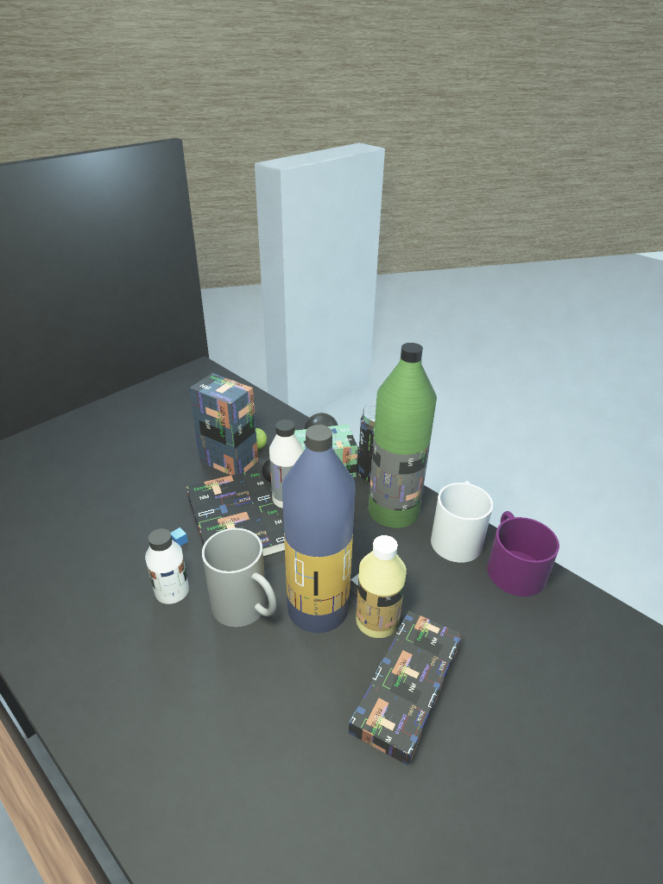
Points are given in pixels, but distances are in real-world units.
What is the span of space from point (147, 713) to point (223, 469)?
455mm

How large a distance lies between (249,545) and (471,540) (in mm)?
334

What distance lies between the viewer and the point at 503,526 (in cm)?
88.2

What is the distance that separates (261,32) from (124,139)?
0.952m

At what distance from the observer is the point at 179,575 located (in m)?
0.818

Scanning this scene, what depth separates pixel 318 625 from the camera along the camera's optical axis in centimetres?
79.5

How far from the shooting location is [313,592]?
0.753 meters

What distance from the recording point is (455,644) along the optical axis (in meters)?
0.766

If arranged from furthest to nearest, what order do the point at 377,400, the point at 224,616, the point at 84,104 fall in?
the point at 84,104 > the point at 377,400 > the point at 224,616

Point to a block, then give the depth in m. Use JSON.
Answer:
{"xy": [179, 536], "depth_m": 0.919}

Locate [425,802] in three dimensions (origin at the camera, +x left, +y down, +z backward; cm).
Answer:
(-10.2, 39.4, -63.8)

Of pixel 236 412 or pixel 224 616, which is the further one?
pixel 236 412

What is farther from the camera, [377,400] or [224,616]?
[377,400]

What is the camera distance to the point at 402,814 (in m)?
0.629

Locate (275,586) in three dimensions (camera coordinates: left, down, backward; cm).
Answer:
(8.3, 21.5, -86.8)

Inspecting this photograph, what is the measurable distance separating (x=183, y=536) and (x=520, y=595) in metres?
0.521

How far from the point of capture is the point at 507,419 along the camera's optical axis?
2772mm

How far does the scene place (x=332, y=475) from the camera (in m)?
0.663
